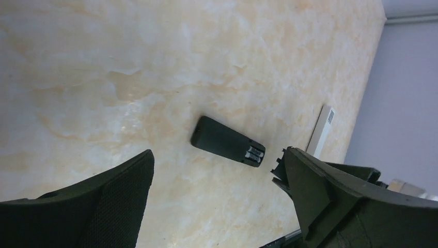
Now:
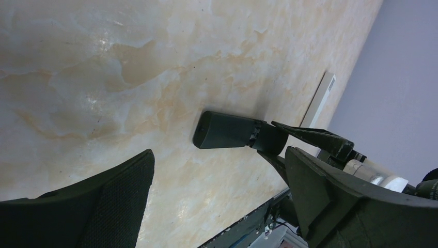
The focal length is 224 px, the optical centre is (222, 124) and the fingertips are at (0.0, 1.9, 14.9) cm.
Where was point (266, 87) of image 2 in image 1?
[254, 114]
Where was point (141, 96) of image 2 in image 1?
[131, 112]
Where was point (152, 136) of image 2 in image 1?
[141, 146]
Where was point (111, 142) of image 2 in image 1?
[106, 147]
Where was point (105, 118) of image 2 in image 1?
[101, 126]
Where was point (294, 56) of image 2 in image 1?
[281, 88]
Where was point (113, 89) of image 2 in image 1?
[108, 104]
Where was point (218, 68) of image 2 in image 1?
[201, 95]
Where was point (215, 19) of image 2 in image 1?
[193, 55]
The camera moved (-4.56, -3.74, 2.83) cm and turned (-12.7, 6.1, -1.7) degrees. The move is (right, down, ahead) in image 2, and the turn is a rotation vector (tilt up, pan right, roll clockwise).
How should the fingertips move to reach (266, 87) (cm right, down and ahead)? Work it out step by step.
Match in image 1: (254, 114)
Lens distortion: small
With the camera's turn undone = (254, 114) rotated by (12.7, -6.1, 1.7) degrees = (232, 64)
Parallax in x = 232 − 266 = -34 px
Pixels from centre = 232 − 222 = 10 px
Depth = (focal length × move right − pixels from centre × move ahead) / parallax = (224 × (-4.56) − 10 × 2.83) / (-34) = (-1021.44 − 28.3) / (-34) = -1049.74 / (-34) = 30.9 cm
Right of the camera = (x − centre x) × depth / focal length = (266 − 222) × 30.9 / 224 = 6.1 cm
Down from the camera = (y − centre y) × depth / focal length = (87 − 124) × 30.9 / 224 = -5.1 cm
From the fingertips = (right, down, depth) − fingertips = (6.1, -5.1, 30.9) − (0.0, 1.9, 14.9) = (6.1, -7.0, 16.0) cm
Is that point where the fingertips would close? no
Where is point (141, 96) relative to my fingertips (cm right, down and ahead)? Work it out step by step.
Match in image 1: (131, 112)
Lens distortion: small
With the camera's turn undone = (131, 112) rotated by (12.7, -6.1, 1.7) degrees = (99, 55)
Parallax in x = 99 − 141 = -42 px
Pixels from centre = 99 − 222 = -123 px
Depth = (focal length × move right − pixels from centre × move ahead) / parallax = (224 × (-4.56) − (-123) × 2.83) / (-42) = (-1021.44 − (-348.09)) / (-42) = -673.35 / (-42) = 16.0 cm
Right of the camera = (x − centre x) × depth / focal length = (141 − 222) × 16.0 / 224 = -5.8 cm
Down from the camera = (y − centre y) × depth / focal length = (96 − 124) × 16.0 / 224 = -2.0 cm
From the fingertips = (right, down, depth) − fingertips = (-5.8, -2.0, 16.0) − (0.0, 1.9, 14.9) = (-5.8, -3.9, 1.1) cm
Is that point where the fingertips would close? no
